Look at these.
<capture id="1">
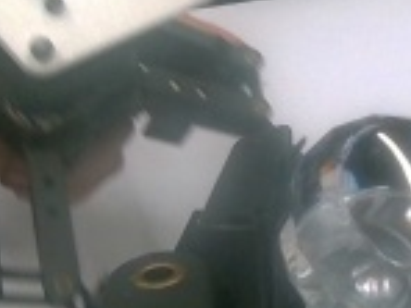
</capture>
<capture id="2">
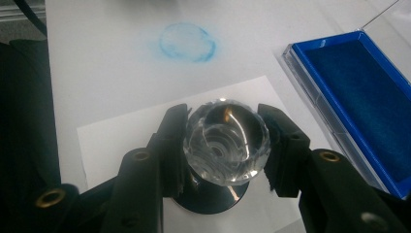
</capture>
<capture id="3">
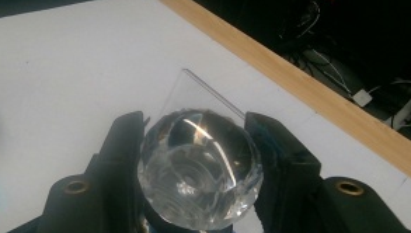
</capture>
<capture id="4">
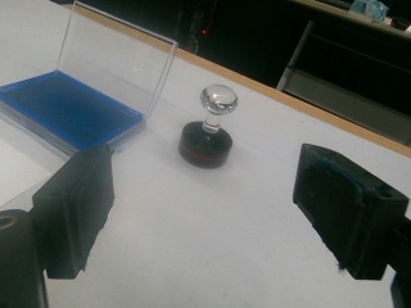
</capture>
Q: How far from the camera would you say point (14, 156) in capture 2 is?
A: 15.1 cm
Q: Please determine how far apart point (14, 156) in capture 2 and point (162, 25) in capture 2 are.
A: 15.2 cm
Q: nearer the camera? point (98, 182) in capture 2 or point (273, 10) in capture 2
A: Point (98, 182) in capture 2
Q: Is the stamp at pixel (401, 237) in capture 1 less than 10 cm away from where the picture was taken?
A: Yes
